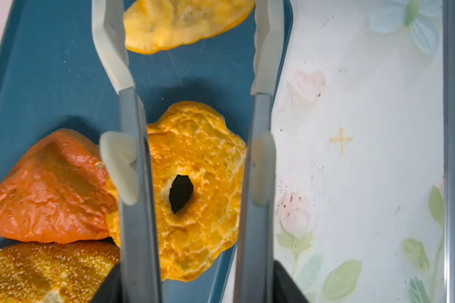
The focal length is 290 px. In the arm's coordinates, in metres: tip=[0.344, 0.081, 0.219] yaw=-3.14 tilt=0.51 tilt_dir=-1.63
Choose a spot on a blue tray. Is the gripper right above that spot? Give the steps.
Blue tray: at (48, 89)
Where the gripper would land: (183, 181)
Offset right in the image ≈ -0.134 m
Offset up in the image ≈ 0.081 m
Image right, in the arm's axes = (cos(yaw), sin(yaw)) = (cos(-3.14), sin(-3.14)) = (-1.000, -0.002)
Image up, in the arm's axes = (-sin(yaw), cos(yaw)) = (0.002, -1.000)
Move = offset right × image right + offset up × image up = -0.134 × (-1.000, -0.002) + 0.081 × (0.002, -1.000) = (0.134, -0.081) m
Goal = tip + move = (0.344, 0.081) + (0.134, -0.081) = (0.478, 0.000) m
Length of the move = √(0.134² + (-0.081)²) = 0.157 m
Lined up (within 0.02 m)? 0.157 ≥ 0.02, so no
